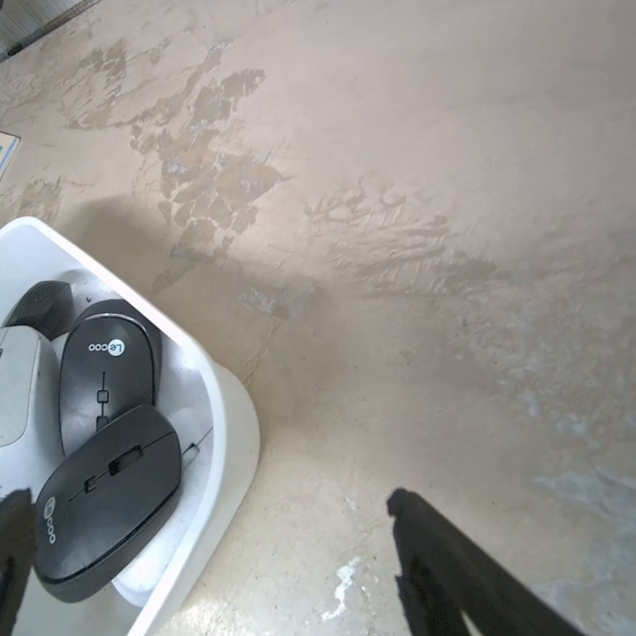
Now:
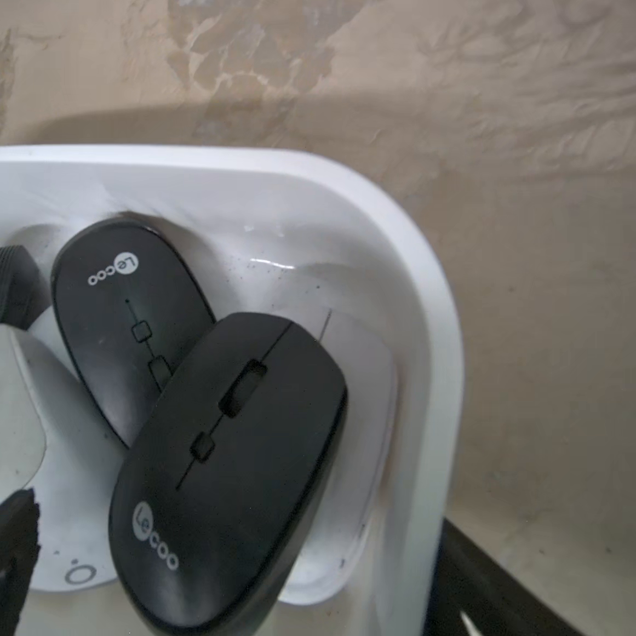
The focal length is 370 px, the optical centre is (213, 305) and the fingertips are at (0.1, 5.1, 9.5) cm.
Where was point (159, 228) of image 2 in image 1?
[147, 327]
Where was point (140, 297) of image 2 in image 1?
[112, 374]
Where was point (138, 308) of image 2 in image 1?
[107, 380]
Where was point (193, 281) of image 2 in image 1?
[152, 372]
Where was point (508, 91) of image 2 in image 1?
[352, 241]
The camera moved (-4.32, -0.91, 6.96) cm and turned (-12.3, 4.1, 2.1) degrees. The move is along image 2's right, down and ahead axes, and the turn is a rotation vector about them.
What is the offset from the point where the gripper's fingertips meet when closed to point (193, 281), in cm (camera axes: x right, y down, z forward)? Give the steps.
Same point in image 1: (152, 372)
Lens distortion: small
Without the rotation = (152, 372) rotated by (12.3, -4.1, -2.1) degrees = (127, 295)
Parallax in x = 127 − 193 = -66 px
Pixels from centre = 127 − 213 = -86 px
Depth = (focal length × move right − pixels from centre × move ahead) / parallax = (370 × (-4.32) − (-86) × 6.96) / (-66) = (-1598.4 − (-598.56)) / (-66) = -999.84 / (-66) = 15.1 cm
Right of the camera = (x − centre x) × depth / focal length = (193 − 213) × 15.1 / 370 = -0.8 cm
Down from the camera = (y − centre y) × depth / focal length = (281 − 305) × 15.1 / 370 = -1.0 cm
Offset = (right, down, depth) − fingertips = (-0.8, -1.0, 15.1) − (0.1, 5.1, 9.5) = (-0.9, -6.1, 5.6) cm
If I closed now, would that point be between the fingertips? no
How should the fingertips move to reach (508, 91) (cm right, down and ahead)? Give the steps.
Same point in image 1: (352, 241)
Lens distortion: small
Without the rotation = (352, 241) rotated by (12.3, -4.1, -2.1) degrees = (326, 152)
Parallax in x = 326 − 508 = -182 px
Pixels from centre = 326 − 213 = 113 px
Depth = (focal length × move right − pixels from centre × move ahead) / parallax = (370 × (-4.32) − 113 × 6.96) / (-182) = (-1598.4 − 786.48) / (-182) = -2384.88 / (-182) = 13.1 cm
Right of the camera ≈ 10.5 cm
Down from the camera ≈ -7.1 cm
Offset = (right, down, depth) − fingertips = (10.5, -7.1, 13.1) − (0.1, 5.1, 9.5) = (10.4, -12.2, 3.6) cm
If I closed now, would that point be between the fingertips? no
